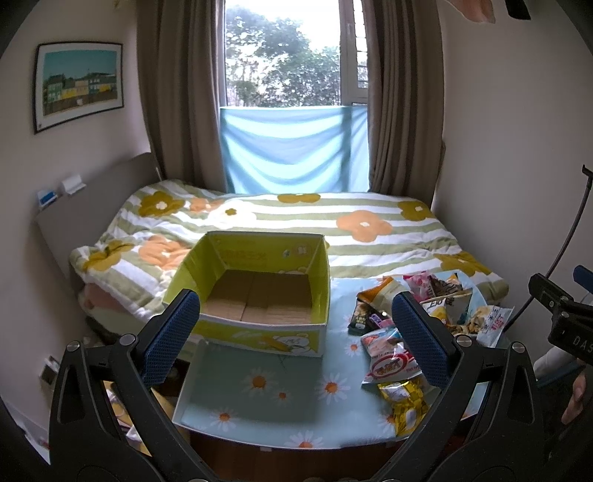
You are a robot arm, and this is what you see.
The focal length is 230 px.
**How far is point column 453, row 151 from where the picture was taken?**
113.3 centimetres

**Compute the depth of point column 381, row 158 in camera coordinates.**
141.5 centimetres

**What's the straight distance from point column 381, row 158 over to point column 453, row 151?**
50.4 centimetres

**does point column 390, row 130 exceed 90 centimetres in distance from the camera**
yes

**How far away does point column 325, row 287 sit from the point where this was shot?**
43.0 centimetres

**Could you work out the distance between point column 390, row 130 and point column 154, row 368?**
156.0 centimetres

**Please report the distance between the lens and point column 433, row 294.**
43.9 centimetres

